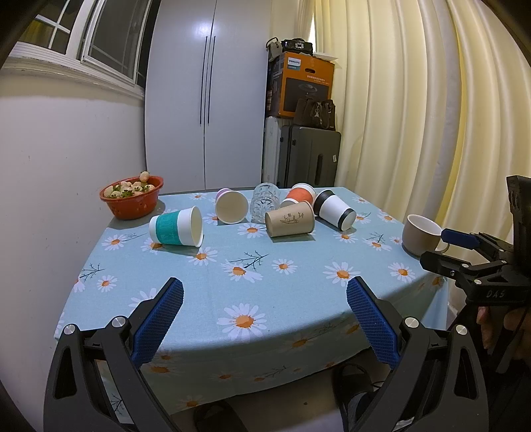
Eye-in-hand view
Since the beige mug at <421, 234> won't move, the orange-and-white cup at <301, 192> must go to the right in the image to meet it.
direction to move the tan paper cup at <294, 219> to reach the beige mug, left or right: right
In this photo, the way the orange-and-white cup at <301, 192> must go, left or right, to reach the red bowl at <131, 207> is left.
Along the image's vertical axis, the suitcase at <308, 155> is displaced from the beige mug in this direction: up.
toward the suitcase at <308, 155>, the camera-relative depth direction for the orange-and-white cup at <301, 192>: farther
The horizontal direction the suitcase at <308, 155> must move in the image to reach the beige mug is right.
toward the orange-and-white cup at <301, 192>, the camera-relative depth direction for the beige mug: farther
